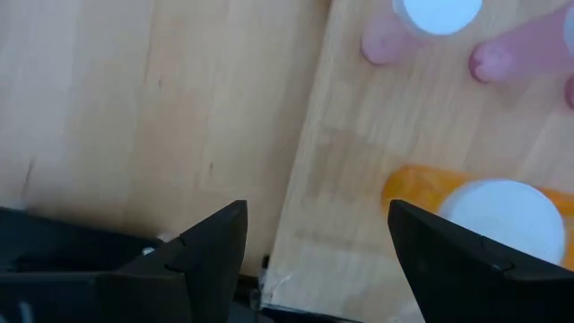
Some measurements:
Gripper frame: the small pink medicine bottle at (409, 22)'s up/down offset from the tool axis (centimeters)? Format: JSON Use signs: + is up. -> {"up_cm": 7.4}
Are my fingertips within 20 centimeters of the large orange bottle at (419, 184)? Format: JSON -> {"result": true}
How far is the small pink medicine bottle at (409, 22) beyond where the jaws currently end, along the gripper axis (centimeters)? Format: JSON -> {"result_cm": 7.2}
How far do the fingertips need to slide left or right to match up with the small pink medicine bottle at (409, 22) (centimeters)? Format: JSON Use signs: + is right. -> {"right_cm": 5.3}
